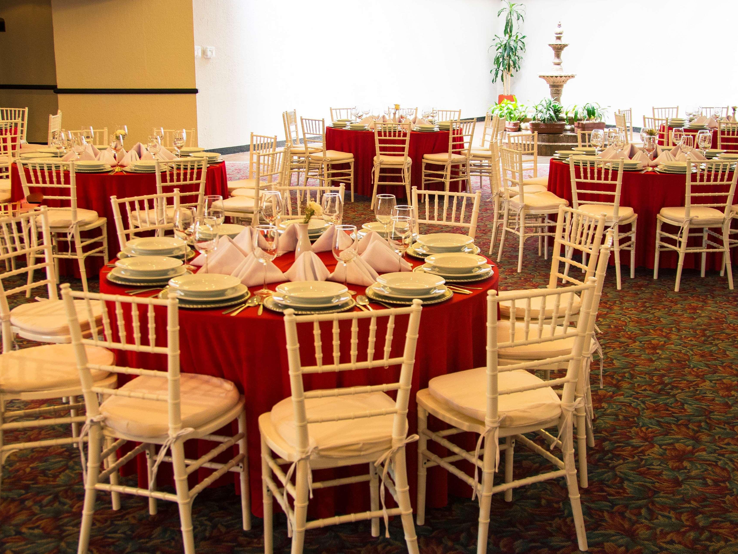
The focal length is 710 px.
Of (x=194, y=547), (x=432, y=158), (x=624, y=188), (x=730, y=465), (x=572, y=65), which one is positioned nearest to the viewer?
(x=194, y=547)

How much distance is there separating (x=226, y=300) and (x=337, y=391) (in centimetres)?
63

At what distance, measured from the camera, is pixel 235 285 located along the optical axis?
2.49 metres

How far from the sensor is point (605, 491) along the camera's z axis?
280 centimetres

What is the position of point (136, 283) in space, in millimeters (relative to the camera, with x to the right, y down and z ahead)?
(-871, 23, 2639)

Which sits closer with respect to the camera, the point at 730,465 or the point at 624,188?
the point at 730,465

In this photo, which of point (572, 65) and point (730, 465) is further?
point (572, 65)

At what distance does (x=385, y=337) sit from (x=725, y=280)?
439 centimetres

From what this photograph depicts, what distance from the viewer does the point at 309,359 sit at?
235cm

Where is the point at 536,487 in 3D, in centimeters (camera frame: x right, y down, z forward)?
(67, 85, 286)

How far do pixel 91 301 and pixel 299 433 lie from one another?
5.84 feet

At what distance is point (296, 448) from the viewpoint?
2.02 meters

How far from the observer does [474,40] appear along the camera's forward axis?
18.3 metres

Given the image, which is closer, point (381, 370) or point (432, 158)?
point (381, 370)

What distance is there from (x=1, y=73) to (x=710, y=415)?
1370 centimetres

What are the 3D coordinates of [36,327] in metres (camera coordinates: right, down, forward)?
(-1.39, 0.21, 2.93)

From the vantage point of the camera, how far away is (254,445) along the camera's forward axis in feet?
8.26

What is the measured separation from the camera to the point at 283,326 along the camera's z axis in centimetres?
233

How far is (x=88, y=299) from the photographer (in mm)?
2073

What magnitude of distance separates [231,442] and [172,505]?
1.56 ft

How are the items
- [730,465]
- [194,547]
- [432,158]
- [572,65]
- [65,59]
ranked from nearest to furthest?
[194,547], [730,465], [432,158], [65,59], [572,65]

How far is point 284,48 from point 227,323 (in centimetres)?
1139

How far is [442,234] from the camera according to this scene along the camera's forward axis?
10.8 ft
